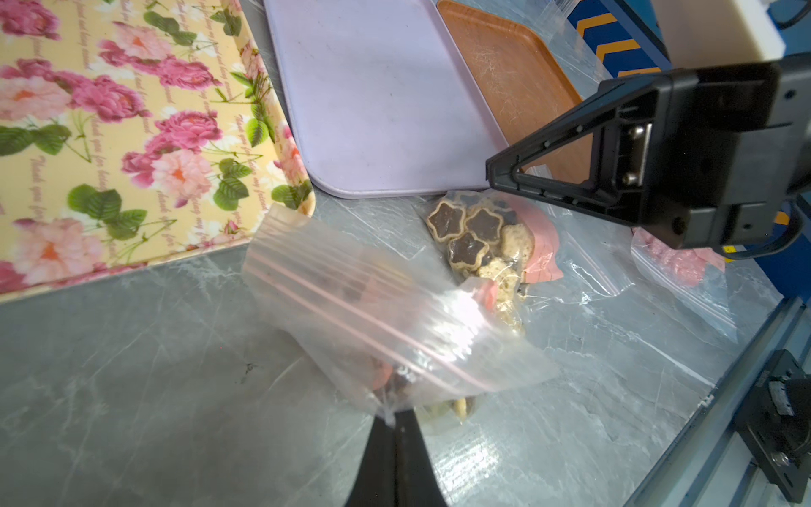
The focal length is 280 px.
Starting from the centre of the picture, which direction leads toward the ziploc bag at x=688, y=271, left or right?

Right.

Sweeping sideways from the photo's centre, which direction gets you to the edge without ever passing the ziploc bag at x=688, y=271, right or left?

Left.

